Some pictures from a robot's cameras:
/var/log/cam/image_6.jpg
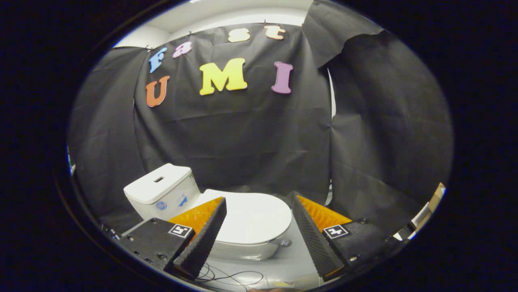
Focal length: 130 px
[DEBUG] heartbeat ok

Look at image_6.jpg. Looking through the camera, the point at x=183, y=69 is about 32 in away.
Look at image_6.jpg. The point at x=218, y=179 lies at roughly 46 in from the camera.
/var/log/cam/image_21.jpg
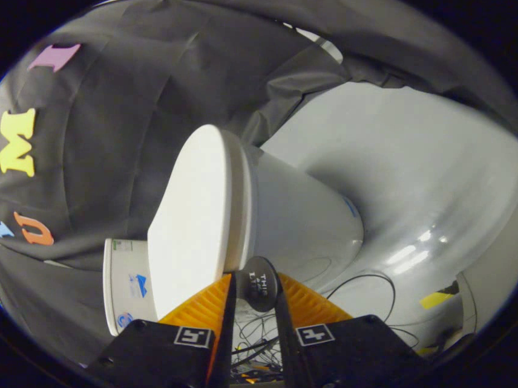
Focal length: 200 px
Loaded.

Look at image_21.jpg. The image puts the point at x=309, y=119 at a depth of 28 in.
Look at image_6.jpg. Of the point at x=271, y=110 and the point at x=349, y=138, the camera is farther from the point at x=271, y=110.
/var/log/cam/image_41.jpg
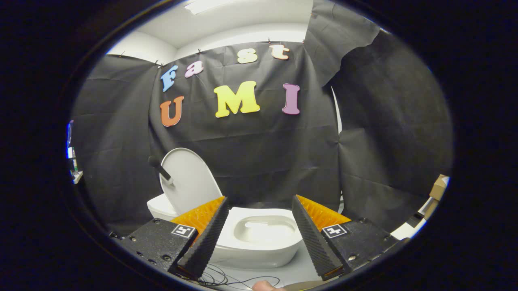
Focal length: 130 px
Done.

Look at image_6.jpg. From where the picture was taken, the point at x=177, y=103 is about 36 in away.
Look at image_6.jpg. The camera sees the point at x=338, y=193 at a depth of 29 in.
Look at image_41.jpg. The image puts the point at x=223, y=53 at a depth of 39 in.
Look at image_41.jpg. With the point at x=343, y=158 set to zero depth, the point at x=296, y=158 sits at 11 in.
